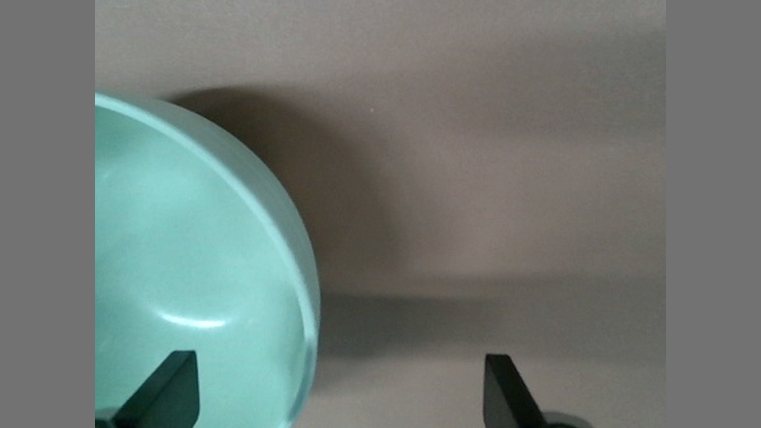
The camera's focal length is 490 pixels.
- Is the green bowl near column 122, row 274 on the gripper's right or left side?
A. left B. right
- A
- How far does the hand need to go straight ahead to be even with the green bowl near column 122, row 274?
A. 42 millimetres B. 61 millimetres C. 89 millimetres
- A
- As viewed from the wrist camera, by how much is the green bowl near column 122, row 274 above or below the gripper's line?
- 18 millimetres up
